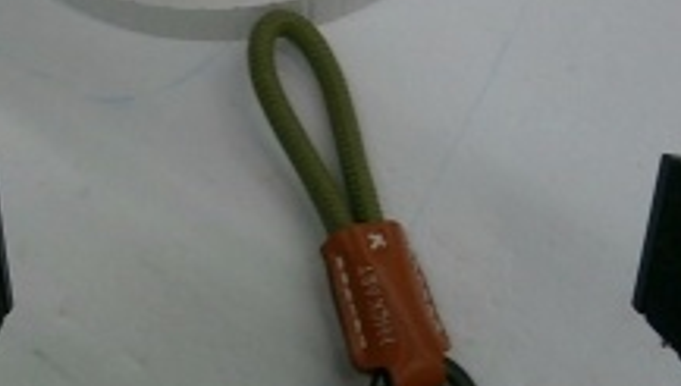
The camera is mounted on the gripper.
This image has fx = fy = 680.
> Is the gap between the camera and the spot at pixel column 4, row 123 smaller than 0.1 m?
no
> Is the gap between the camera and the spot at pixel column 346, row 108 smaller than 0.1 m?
no
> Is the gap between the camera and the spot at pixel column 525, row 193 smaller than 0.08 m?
no
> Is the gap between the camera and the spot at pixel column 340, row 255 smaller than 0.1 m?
no
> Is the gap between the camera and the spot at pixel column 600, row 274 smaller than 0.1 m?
no
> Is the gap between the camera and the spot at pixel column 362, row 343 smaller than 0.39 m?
yes
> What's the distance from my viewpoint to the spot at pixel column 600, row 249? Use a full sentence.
From where the picture was taken, the spot at pixel column 600, row 249 is about 0.178 m away.
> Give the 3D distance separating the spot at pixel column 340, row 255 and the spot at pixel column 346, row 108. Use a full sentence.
The distance from the spot at pixel column 340, row 255 to the spot at pixel column 346, row 108 is 0.043 m.
